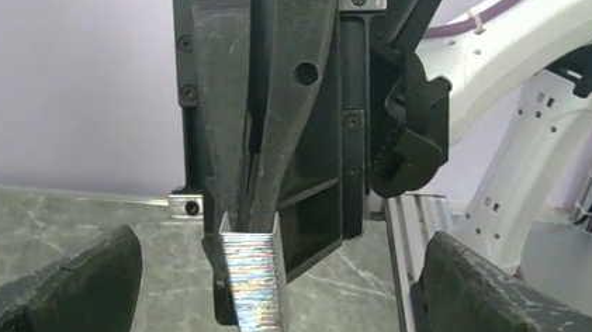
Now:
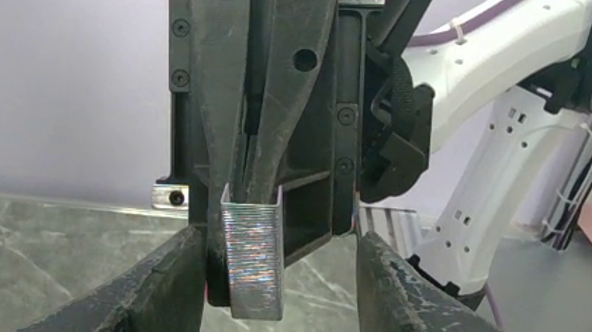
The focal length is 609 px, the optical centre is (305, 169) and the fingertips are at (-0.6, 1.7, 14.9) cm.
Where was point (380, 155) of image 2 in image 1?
[394, 151]
